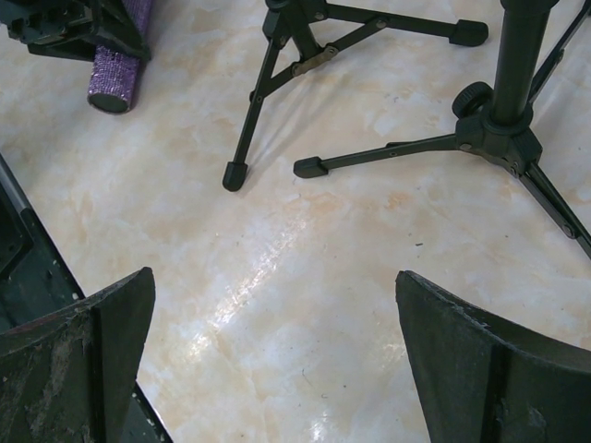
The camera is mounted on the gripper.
Question: What's the distance to the point at 575,222 from the camera position?
Answer: About 19.4 centimeters from the camera.

Question: The point at 57,26 is how far from the camera?
Answer: 30.2 centimeters or so.

Question: camera-to-point at 202,113 minus camera-to-point at 399,263?
Answer: 9.8 centimeters farther.

Question: Quick one: depth of the point at 397,165?
Answer: It's about 25.5 centimeters away.

Question: is the point at 237,152 further away than 12 centimeters from cam
Answer: yes

